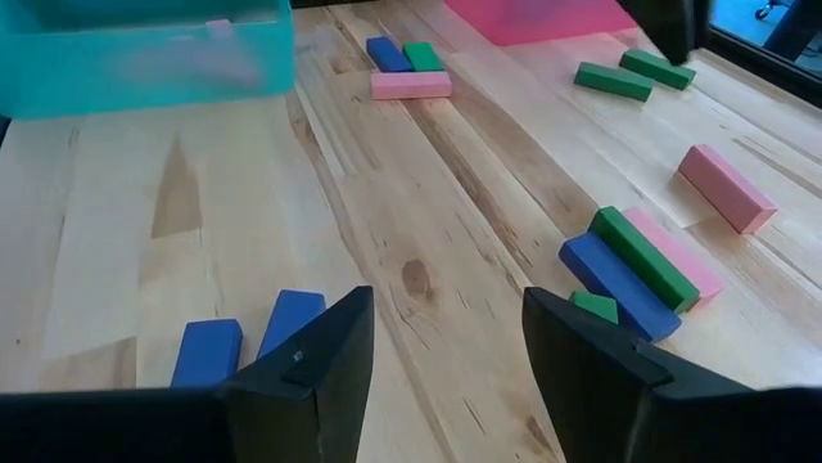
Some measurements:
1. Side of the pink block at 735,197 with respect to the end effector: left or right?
right
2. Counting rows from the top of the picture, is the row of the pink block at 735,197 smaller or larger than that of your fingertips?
smaller
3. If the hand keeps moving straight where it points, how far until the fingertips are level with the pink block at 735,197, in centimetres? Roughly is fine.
around 19 cm
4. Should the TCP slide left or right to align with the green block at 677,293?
right
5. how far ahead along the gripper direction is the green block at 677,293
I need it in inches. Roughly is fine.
around 4 in
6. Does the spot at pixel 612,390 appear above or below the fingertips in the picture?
below
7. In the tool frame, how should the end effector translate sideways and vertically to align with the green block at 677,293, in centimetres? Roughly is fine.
13 cm right and 6 cm down
